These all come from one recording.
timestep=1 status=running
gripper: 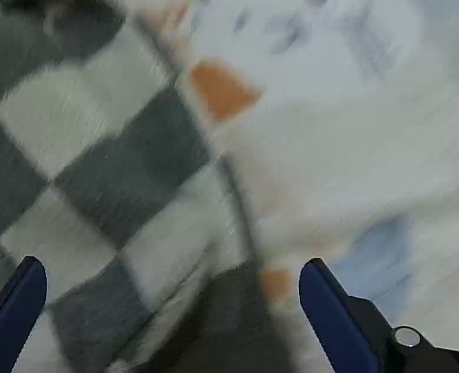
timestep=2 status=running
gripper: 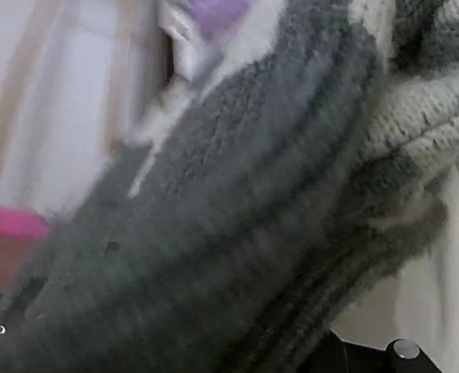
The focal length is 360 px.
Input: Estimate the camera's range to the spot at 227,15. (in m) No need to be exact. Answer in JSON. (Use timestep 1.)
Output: {"result_m": 0.21}
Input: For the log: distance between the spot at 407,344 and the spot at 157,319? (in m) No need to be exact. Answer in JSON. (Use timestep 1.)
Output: {"result_m": 0.14}
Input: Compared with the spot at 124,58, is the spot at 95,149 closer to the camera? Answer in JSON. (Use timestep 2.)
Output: {"result": true}
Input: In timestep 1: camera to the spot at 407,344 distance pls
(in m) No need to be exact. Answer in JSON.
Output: {"result_m": 0.07}
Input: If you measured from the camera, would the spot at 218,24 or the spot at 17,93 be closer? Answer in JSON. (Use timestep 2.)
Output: {"result": "spot at 218,24"}
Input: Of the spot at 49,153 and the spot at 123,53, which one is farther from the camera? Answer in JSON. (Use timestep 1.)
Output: {"result": "spot at 123,53"}
